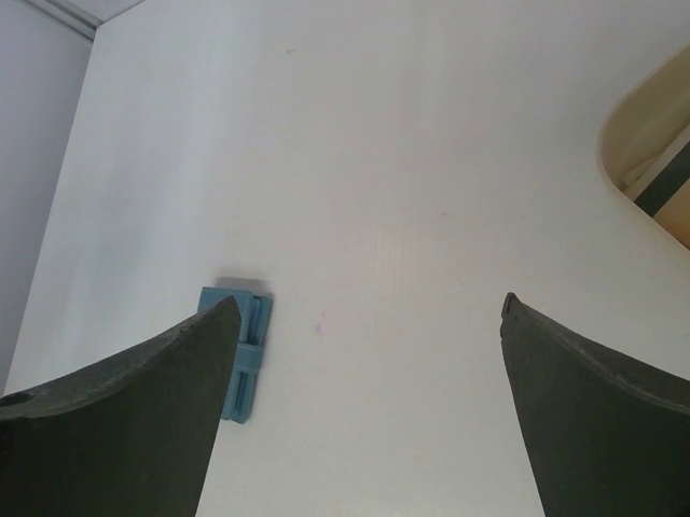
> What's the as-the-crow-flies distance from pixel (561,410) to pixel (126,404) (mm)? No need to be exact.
Around 87mm.
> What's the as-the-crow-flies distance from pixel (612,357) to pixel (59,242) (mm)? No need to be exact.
Around 713mm.
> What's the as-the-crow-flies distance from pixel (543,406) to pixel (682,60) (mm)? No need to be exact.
Around 202mm.
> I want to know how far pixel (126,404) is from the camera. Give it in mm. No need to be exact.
Around 83mm.
